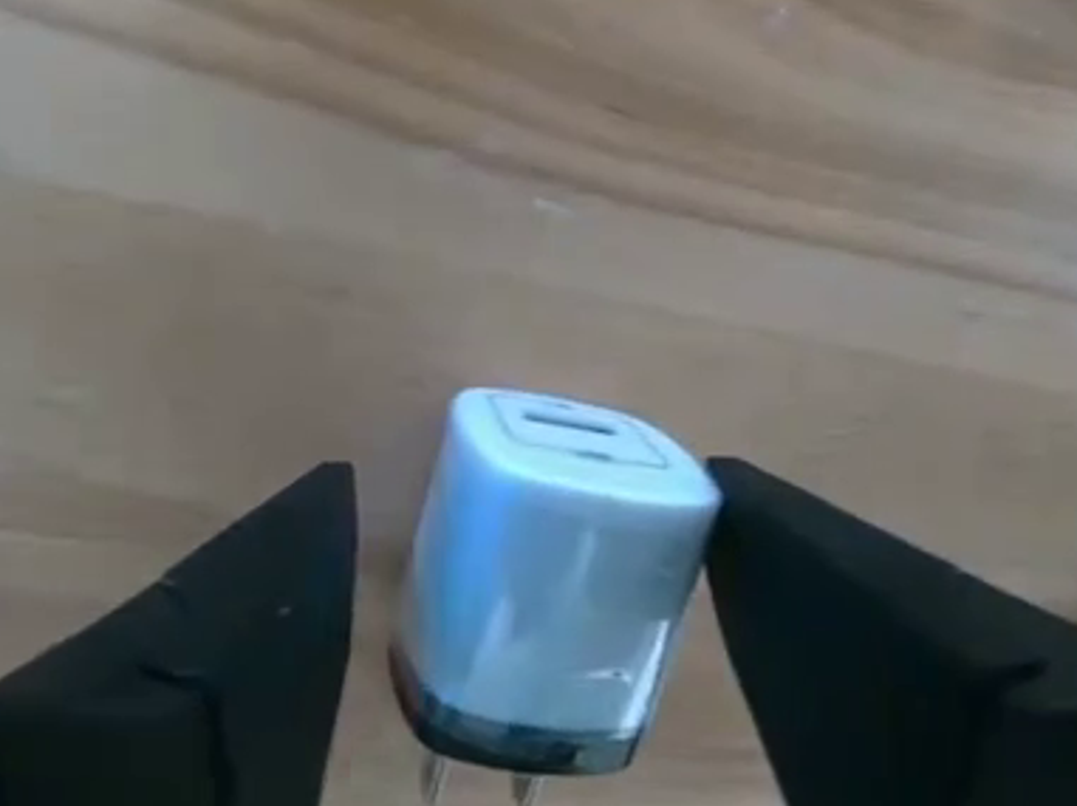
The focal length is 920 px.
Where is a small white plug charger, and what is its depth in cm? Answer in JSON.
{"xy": [546, 569], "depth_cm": 8.7}
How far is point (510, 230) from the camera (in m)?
0.117
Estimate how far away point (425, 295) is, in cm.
11.8
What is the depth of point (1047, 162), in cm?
12.7
